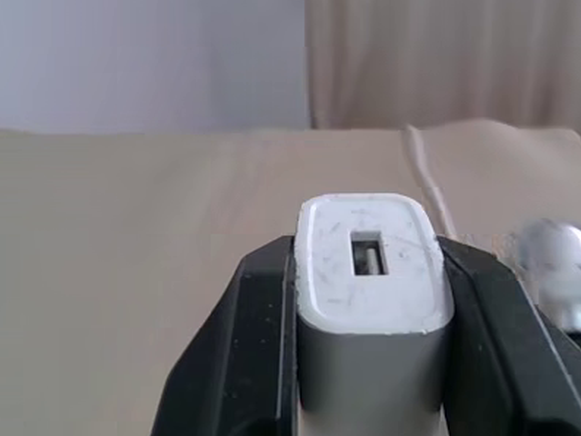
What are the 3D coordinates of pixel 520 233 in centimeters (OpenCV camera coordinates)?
(15.3, 1.0, 37.9)

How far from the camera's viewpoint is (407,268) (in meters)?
0.083

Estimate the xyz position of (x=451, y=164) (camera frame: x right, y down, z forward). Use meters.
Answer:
(0.180, -0.060, 0.641)

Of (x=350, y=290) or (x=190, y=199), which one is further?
(x=190, y=199)

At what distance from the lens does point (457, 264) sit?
82mm

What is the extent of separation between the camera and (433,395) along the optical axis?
80 millimetres

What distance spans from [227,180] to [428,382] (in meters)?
0.590

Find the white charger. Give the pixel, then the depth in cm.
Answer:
[370,356], 7.4 cm

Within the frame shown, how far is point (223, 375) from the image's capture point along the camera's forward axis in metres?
0.063

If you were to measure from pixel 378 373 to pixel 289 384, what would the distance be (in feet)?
0.060

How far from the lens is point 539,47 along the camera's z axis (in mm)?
1420

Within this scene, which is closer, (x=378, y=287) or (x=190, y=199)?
(x=378, y=287)

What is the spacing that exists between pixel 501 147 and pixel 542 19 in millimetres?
903

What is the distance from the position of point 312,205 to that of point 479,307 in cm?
3.6

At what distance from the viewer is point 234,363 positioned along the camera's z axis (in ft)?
0.212

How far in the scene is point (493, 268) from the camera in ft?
0.263

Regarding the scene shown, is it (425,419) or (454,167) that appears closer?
(425,419)

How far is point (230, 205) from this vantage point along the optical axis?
603mm
